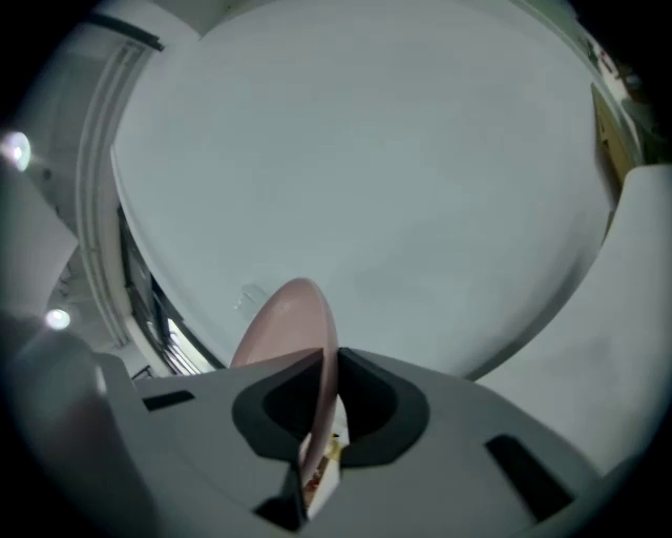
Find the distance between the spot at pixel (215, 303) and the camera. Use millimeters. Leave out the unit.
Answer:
450
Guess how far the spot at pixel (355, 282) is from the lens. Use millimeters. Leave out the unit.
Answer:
325
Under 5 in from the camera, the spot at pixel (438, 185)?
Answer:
No
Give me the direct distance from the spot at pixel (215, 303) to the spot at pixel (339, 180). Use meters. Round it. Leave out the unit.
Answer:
0.53
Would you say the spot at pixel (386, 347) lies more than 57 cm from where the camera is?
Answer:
No
